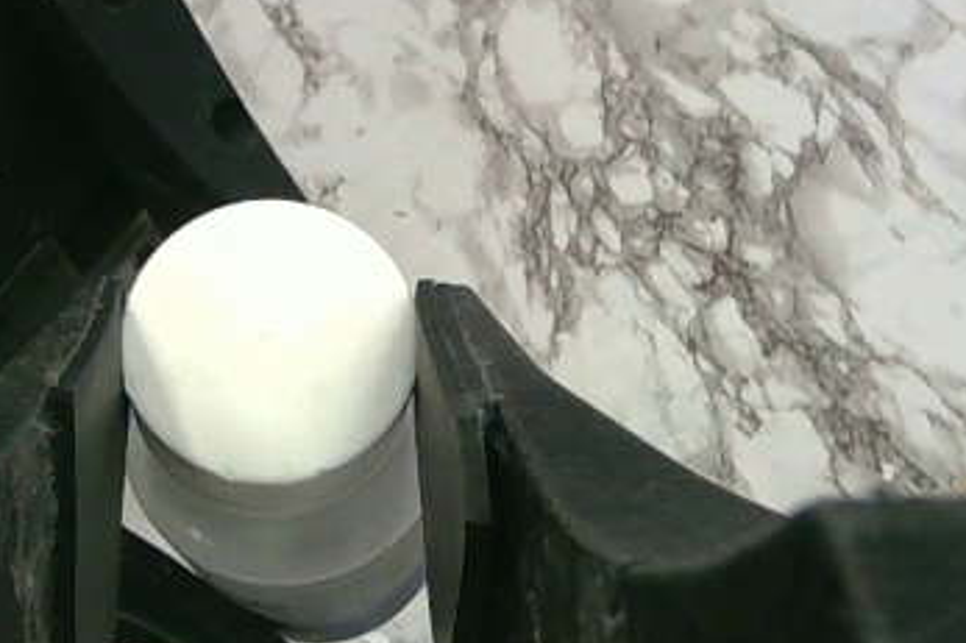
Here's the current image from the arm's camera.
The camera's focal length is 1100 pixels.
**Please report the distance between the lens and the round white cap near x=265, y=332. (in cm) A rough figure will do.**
14

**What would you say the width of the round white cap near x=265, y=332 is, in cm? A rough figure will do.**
3

